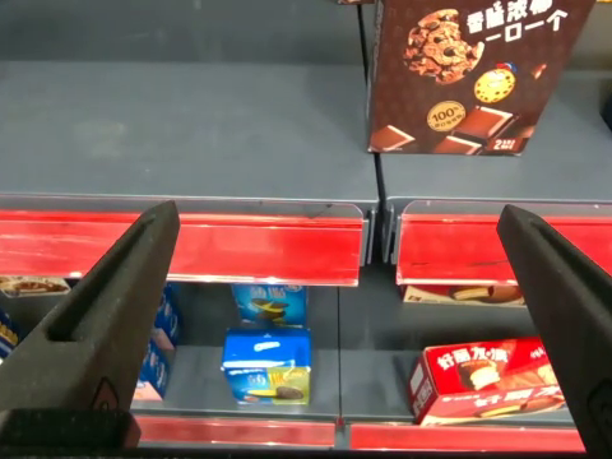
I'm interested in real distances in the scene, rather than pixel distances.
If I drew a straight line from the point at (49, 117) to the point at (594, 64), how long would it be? 0.375 metres
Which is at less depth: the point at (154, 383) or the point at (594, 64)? The point at (594, 64)
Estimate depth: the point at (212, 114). 0.271 metres
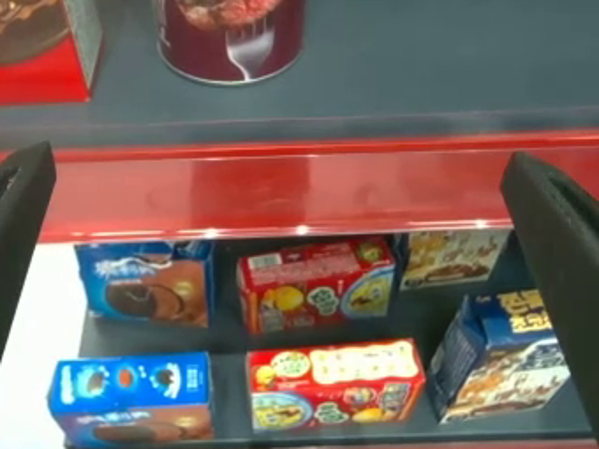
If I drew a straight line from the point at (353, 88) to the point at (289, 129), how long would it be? 0.034 metres
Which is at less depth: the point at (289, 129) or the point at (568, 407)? The point at (289, 129)
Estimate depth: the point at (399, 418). 0.520 metres
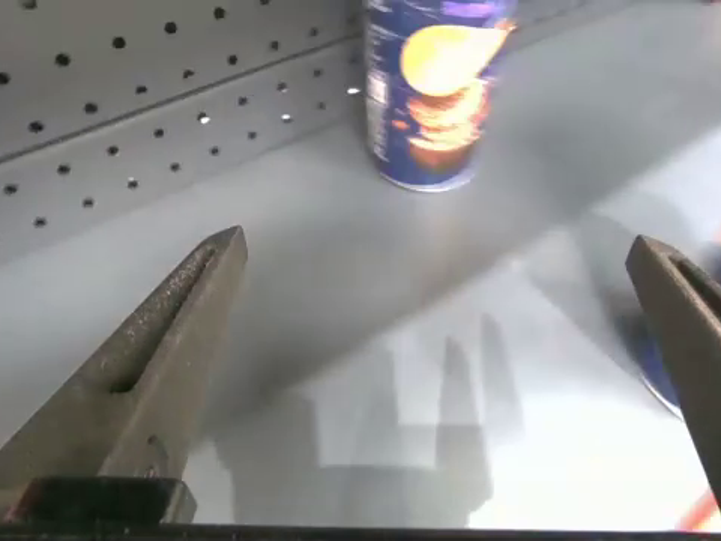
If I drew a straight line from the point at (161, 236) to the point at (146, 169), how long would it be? 0.039 metres
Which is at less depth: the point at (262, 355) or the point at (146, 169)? The point at (262, 355)
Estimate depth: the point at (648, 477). 0.197 metres
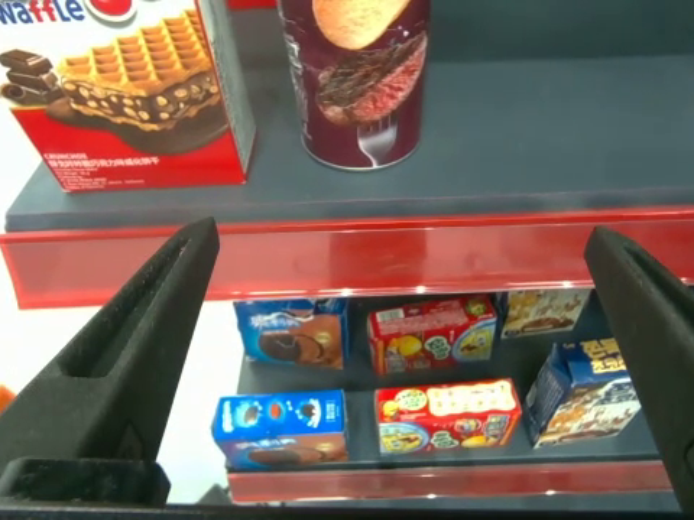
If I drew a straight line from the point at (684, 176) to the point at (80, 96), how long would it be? 0.275 metres
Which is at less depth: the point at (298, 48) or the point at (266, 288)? The point at (298, 48)
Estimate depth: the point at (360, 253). 0.218 metres
